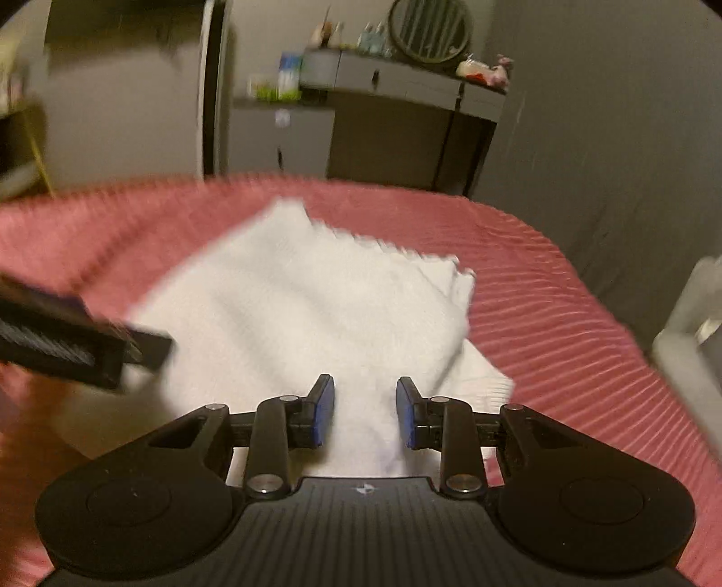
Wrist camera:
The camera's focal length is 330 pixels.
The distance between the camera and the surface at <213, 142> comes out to 1.188 m.
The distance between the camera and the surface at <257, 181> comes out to 0.442 m.
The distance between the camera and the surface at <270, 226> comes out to 0.286 m.
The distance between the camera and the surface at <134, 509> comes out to 0.041 m.
